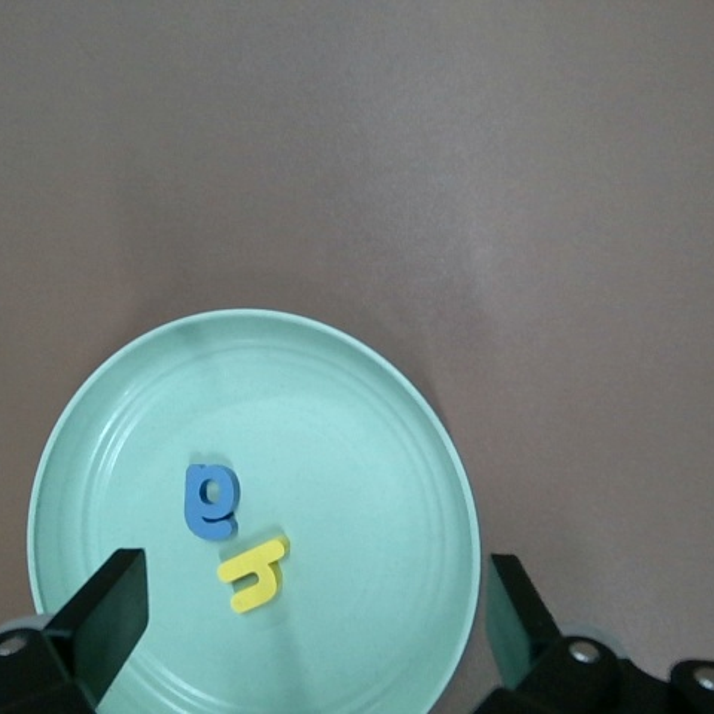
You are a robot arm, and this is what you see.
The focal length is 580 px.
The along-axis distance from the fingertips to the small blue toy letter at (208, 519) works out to 3.8 in.
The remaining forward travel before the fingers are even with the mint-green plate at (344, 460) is 3.7 in.
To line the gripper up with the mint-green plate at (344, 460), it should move 0.2 in right and 0.4 in up.
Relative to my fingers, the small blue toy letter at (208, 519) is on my left.
